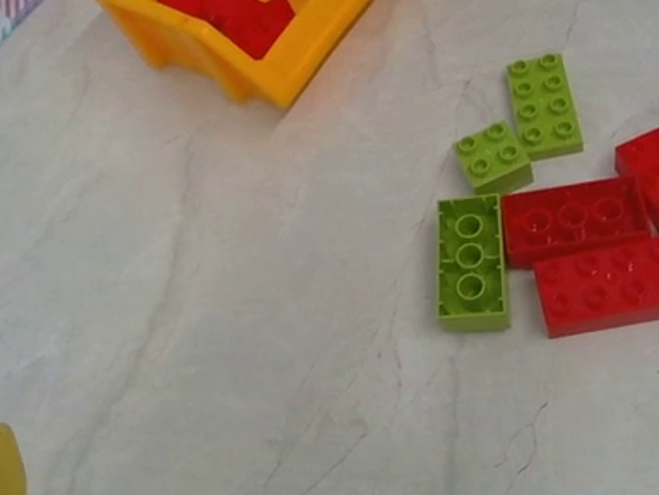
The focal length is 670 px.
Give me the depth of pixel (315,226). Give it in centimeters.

about 38.5 centimetres

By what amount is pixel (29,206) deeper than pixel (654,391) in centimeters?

about 19.6 centimetres

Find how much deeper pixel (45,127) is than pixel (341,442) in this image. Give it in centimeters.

about 19.3 centimetres

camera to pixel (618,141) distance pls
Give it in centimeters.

about 34.2 centimetres

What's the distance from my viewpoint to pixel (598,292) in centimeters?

about 29.2 centimetres

